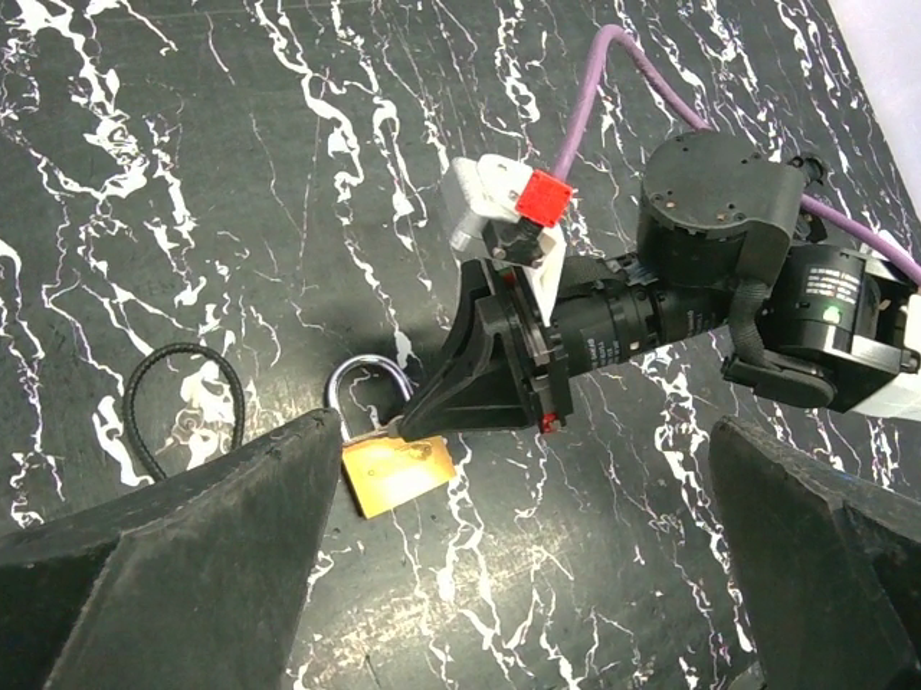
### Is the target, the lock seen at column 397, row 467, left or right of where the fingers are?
left

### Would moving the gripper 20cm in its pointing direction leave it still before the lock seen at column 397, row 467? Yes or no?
no

